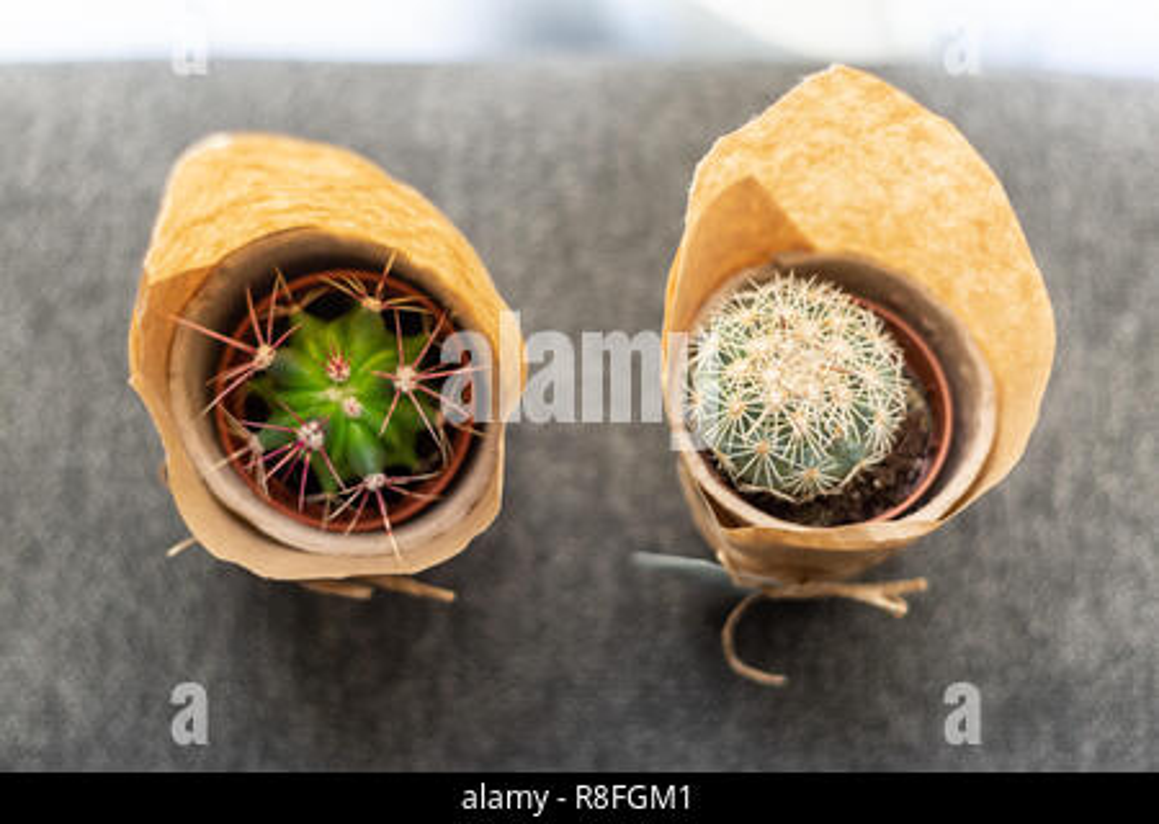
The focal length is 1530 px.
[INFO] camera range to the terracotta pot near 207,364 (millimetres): 336
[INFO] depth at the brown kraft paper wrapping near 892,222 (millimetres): 332
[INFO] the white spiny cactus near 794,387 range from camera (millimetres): 310
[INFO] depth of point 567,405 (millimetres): 381
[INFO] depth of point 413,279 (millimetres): 336
